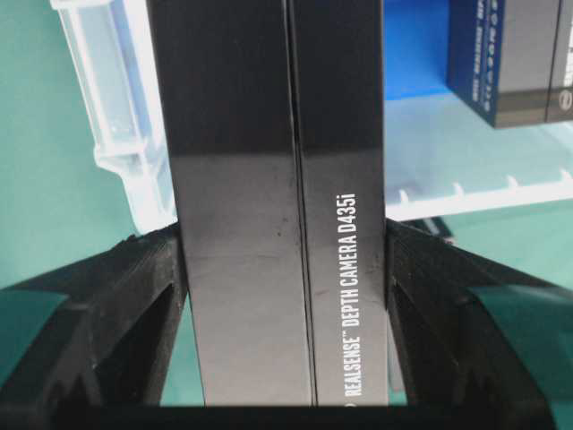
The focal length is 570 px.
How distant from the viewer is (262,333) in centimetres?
15.8

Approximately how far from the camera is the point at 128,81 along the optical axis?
0.268m

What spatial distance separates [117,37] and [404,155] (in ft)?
0.645

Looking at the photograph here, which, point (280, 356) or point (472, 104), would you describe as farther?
point (472, 104)

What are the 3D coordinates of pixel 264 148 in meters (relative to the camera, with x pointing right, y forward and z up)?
(-0.003, 0.142, 0.015)

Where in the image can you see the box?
(269, 179)

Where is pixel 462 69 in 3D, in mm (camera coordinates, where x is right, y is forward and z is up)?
(129, 396, 98)

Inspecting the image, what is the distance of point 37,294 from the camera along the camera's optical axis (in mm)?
100

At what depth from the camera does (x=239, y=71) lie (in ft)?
0.444

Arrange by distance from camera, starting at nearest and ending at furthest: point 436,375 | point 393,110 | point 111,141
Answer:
point 436,375
point 111,141
point 393,110

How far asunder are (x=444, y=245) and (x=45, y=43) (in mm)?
358

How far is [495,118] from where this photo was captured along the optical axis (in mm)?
355

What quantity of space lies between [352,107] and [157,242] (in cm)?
5.7

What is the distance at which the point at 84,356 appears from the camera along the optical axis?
93 mm

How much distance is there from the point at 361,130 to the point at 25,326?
0.087 meters

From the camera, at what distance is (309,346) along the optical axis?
6.29 inches

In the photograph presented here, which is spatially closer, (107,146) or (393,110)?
(107,146)

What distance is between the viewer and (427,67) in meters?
0.424
